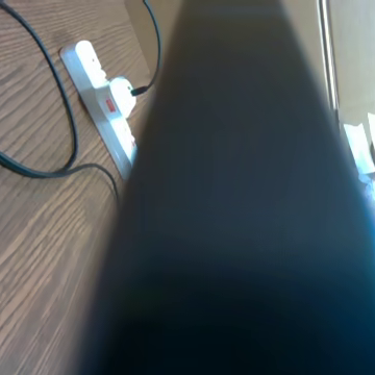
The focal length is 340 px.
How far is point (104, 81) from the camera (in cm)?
48.2
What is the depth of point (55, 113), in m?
0.39
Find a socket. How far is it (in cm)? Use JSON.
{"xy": [101, 94], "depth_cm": 45.3}
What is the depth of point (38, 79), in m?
0.37
